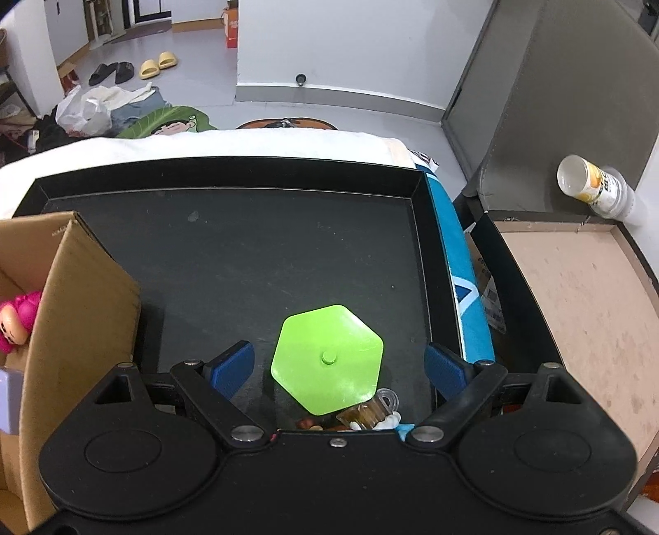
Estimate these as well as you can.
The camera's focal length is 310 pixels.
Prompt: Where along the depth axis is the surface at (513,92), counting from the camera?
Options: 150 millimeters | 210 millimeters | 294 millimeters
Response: 294 millimeters

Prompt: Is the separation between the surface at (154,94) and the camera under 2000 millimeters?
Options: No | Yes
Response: Yes

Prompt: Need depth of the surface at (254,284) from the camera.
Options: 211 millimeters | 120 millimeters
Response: 211 millimeters

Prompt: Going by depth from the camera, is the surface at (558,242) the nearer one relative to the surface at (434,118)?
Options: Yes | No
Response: Yes

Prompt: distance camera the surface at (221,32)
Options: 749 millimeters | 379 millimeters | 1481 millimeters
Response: 1481 millimeters

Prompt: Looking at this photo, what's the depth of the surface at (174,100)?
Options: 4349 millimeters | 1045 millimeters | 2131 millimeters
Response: 1045 millimeters

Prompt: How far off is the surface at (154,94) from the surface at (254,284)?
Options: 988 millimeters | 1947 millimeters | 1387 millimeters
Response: 1387 millimeters

